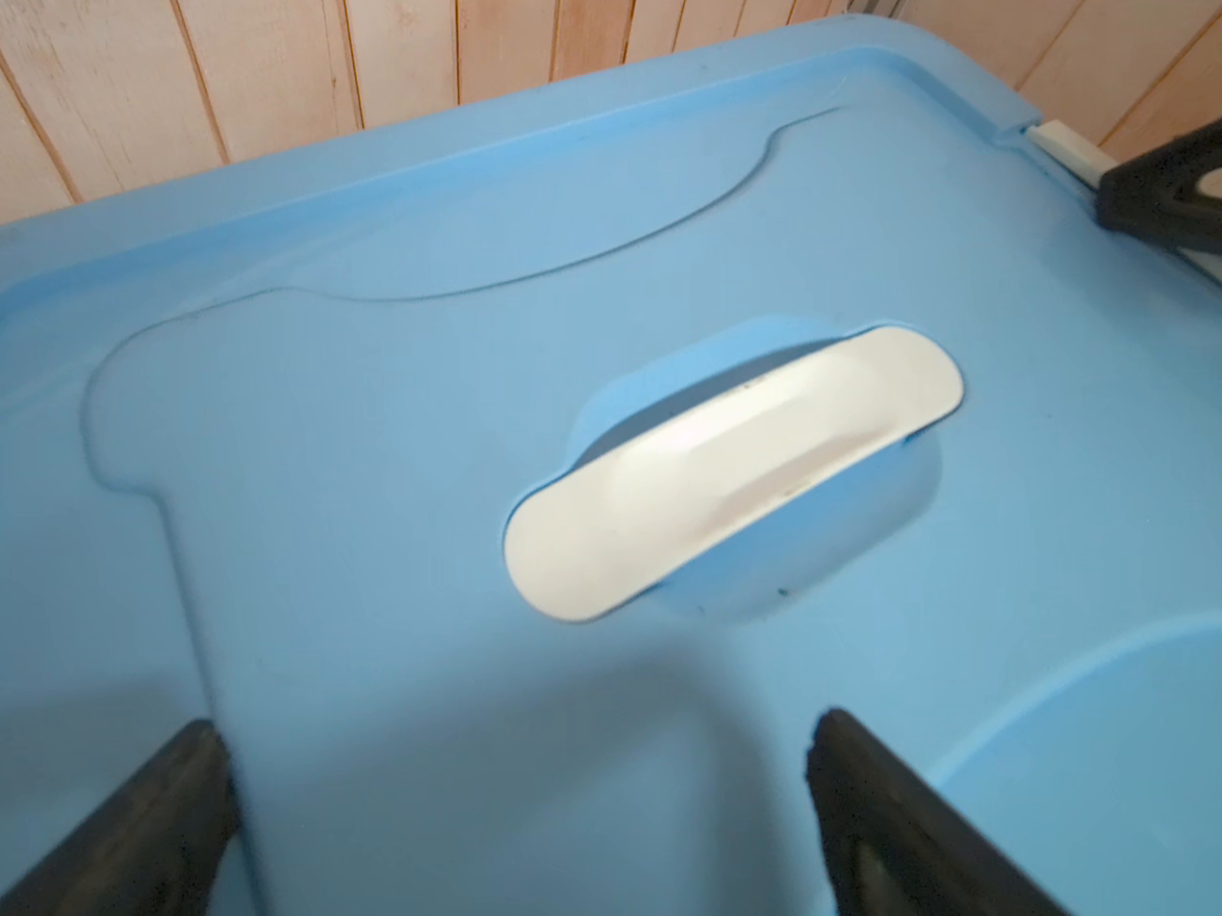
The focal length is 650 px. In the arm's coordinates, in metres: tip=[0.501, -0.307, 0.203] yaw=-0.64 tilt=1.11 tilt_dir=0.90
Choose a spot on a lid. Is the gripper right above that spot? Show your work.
Lid: pixel (192, 421)
Going straight down, the gripper lands at: (507, 766)
Error right in the picture ≈ -0.063 m
Error up in the picture ≈ 0.056 m
Picture right, in the arm's axes = (cos(yaw), sin(yaw)) = (cos(-0.64), sin(-0.64)) = (0.802, -0.597)
Picture up, in the arm's axes = (-sin(yaw), cos(yaw)) = (0.597, 0.802)
Move = error right × picture right + error up × picture up = -0.063 × (0.802, -0.597) + 0.056 × (0.597, 0.802) = (-0.017, 0.083) m
Target = tip + move = (0.501, -0.307) + (-0.017, 0.083) = (0.484, -0.224) m
Distance to move = √((-0.017)² + 0.083²) = 0.085 m
Lined up (within 0.02 m)? 0.085 ≥ 0.02, so no
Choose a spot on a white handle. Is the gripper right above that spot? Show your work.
White handle: pixel (623, 521)
Going straight down, the gripper lands at: (507, 766)
Error right in the picture ≈ 0.022 m
Error up in the picture ≈ 0.038 m
Picture right, in the arm's axes = (cos(yaw), sin(yaw)) = (cos(-0.64), sin(-0.64)) = (0.802, -0.597)
Picture up, in the arm's axes = (-sin(yaw), cos(yaw)) = (0.597, 0.802)
Move = error right × picture right + error up × picture up = 0.022 × (0.802, -0.597) + 0.038 × (0.597, 0.802) = (0.040, 0.017) m
Target = tip + move = (0.501, -0.307) + (0.040, 0.017) = (0.541, -0.290) m
Distance to move = √(0.040² + 0.017²) = 0.043 m
Lined up (within 0.02 m)? 0.043 ≥ 0.02, so no
